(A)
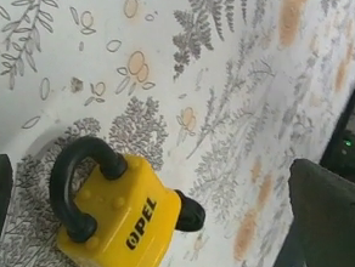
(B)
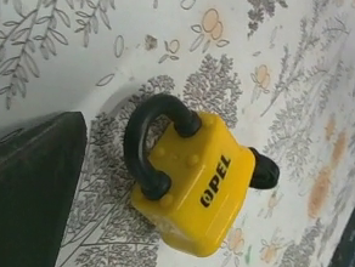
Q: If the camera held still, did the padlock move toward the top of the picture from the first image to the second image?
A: Yes
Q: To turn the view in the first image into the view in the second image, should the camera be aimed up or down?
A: Down
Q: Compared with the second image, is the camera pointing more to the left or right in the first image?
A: Right
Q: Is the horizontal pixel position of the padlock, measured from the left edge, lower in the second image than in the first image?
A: No
